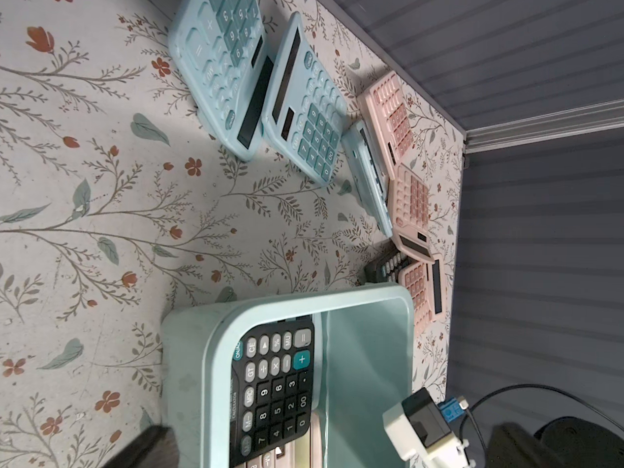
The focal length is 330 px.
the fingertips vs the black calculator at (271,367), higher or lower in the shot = lower
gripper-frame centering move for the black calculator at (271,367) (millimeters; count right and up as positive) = -54, -148
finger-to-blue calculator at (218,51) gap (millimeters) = 272
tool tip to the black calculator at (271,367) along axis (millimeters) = 176
